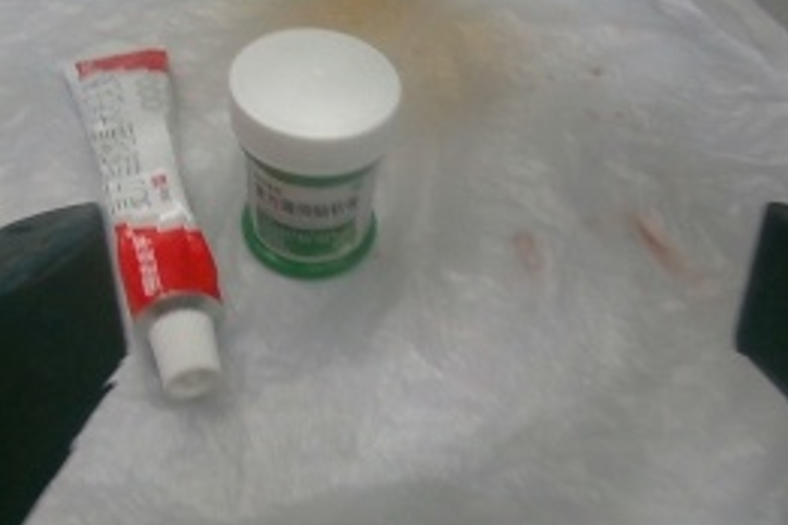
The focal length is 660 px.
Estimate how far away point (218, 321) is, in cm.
16.4
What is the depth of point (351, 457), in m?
0.157
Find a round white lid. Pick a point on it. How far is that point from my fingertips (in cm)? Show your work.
Where the fingertips would meet: pixel (428, 243), depth ~ 10.8 cm
Round white lid: pixel (315, 89), depth ~ 15.4 cm
Forward = object depth - fingertip depth = 15.4 - 10.8 = 4.6 cm
Right of the fingertips ~ -2.4 cm
Down from the fingertips ~ -3.8 cm
Distance = sqrt(forward**2 + right**2 + down**2) = sqrt(4.6**2 + (-2.4)**2 + (-3.8)**2) = 6.4 cm
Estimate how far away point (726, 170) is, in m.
0.239
